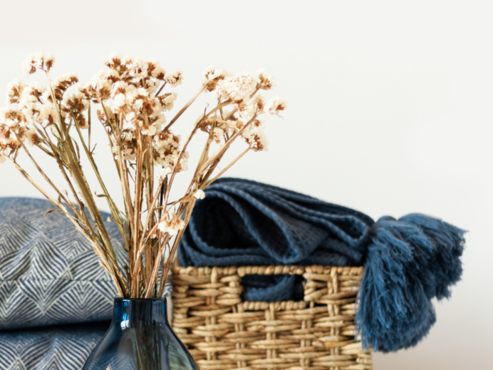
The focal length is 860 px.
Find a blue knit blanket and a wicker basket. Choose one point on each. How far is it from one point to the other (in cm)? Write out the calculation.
Blue knit blanket: at (329, 242), depth ≈ 113.0 cm
Wicker basket: at (277, 348), depth ≈ 113.5 cm
Offset across the image ≈ 15.6 cm
Depth offset = 113.5 − 113.0 = 0.5 cm
Total distance = √(offset across the image² + depth offset²) = √(15.6² + 0.5²) = 15.6 cm
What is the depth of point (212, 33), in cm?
152.5
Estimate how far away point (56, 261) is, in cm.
111.7
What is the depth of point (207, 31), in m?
1.52
